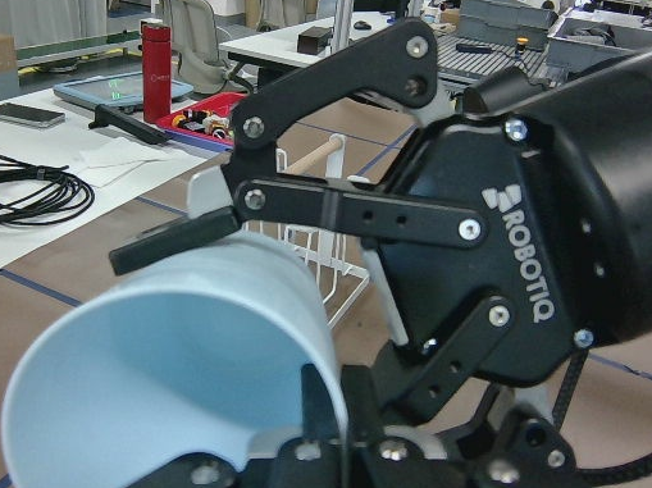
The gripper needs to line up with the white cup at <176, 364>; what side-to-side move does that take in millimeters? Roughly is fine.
Left 52 millimetres.
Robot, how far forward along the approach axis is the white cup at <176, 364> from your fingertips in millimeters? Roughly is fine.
31 millimetres.
